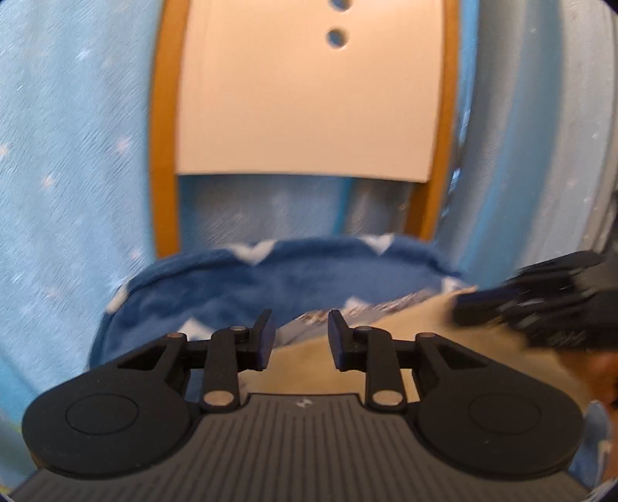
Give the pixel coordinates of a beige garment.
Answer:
(412, 326)

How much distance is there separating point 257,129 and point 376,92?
12.4cm

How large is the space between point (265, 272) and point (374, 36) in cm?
24.9

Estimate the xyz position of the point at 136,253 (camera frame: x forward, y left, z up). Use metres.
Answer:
(0.236, 0.154, -0.007)

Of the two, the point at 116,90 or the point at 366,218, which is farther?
the point at 366,218

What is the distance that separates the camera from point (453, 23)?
231 millimetres

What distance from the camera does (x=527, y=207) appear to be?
13.73 inches

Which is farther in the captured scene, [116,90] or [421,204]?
[421,204]

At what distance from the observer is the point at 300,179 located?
306 millimetres

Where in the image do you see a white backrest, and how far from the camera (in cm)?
[309,96], 23.4 cm

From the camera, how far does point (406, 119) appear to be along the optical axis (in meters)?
0.275

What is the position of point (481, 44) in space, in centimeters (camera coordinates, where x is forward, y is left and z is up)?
(26.7, -24.3, 27.6)

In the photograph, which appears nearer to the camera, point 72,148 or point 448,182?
point 72,148

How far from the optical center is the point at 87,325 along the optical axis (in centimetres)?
23.2

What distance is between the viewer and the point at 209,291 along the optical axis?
0.224 metres

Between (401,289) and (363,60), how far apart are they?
0.226 m

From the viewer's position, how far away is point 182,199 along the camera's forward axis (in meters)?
0.268

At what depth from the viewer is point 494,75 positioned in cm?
27.0

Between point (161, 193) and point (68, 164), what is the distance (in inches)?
3.40
